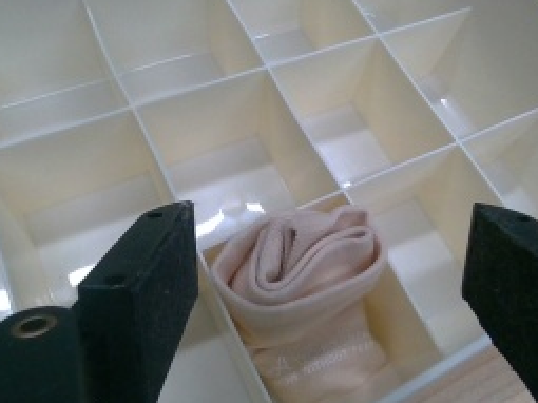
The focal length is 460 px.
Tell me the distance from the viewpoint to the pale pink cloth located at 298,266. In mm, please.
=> approx. 141 mm
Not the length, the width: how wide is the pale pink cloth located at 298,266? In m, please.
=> approx. 0.050 m
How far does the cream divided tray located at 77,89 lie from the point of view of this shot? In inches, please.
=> approx. 8.9 in
